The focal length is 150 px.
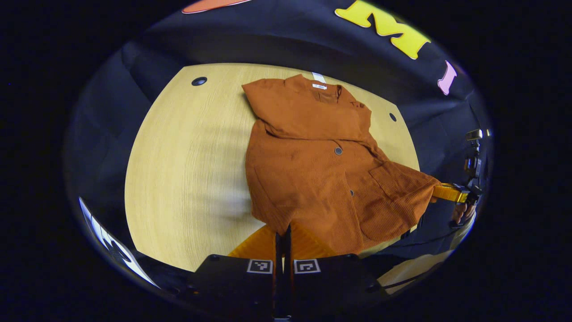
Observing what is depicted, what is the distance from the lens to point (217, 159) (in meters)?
0.20

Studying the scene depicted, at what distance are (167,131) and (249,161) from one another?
17.2cm

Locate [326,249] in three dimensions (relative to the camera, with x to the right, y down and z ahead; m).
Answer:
(0.030, 0.068, 0.081)

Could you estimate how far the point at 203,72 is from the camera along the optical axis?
0.23m

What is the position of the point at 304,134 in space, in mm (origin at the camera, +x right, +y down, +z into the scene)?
(34, -56, 234)

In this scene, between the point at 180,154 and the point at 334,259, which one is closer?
the point at 334,259

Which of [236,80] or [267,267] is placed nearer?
[267,267]

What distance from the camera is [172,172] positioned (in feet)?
0.58

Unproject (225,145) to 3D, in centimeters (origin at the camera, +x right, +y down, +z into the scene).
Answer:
(-9.3, -3.3, 20.7)

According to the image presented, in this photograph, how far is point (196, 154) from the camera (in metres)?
0.19

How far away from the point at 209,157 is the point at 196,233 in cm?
13.7

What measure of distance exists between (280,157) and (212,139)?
0.11 metres

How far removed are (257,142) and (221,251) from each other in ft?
0.67

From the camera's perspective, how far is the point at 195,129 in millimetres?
201

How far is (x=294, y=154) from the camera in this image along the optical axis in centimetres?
21.9

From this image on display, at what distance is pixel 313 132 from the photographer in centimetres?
24.0

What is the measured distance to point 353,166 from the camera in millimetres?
242

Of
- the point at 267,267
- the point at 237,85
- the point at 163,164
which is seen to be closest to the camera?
the point at 267,267

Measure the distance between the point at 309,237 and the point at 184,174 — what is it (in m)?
0.20

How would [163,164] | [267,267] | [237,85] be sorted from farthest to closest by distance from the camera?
[237,85]
[163,164]
[267,267]

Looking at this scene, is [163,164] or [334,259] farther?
[163,164]

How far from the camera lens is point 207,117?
210 mm

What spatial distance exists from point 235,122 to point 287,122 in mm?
88
